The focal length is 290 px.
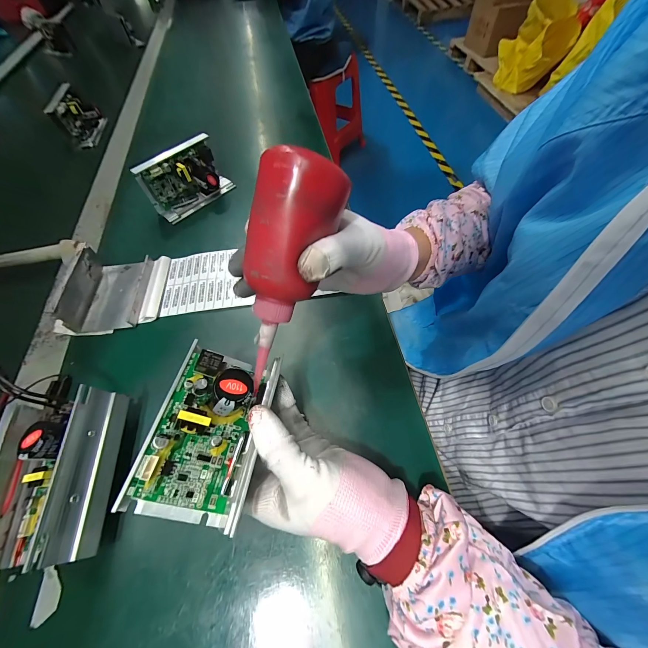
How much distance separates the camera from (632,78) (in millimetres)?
156

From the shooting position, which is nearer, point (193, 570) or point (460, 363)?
point (193, 570)

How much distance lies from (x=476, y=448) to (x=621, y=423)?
144 mm

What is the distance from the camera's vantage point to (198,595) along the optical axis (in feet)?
0.762

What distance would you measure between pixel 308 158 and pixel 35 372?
402 mm

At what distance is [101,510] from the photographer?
9.55 inches

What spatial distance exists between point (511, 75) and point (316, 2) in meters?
1.387

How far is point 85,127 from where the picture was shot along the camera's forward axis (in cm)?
64.5

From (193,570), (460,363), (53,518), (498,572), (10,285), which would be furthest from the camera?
(10,285)

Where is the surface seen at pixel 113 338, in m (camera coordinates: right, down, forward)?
(-0.265, 0.018, 0.359)

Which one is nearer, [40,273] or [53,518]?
[53,518]

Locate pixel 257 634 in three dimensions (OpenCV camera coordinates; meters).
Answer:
(-0.051, 0.237, 0.218)

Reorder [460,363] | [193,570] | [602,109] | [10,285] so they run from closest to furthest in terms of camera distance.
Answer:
[602,109] → [193,570] → [460,363] → [10,285]

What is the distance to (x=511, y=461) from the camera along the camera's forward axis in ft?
0.846

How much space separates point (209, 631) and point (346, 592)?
0.109 m

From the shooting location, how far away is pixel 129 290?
39.1cm

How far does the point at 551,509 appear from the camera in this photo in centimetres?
21.1

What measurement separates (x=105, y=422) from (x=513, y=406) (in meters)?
0.372

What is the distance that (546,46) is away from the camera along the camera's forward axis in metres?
1.610

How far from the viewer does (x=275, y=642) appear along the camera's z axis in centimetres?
21.5

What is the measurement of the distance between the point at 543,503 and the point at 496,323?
14.3 cm

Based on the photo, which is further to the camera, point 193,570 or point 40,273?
point 40,273

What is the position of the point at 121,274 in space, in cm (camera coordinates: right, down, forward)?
(-29.2, -7.1, 41.2)
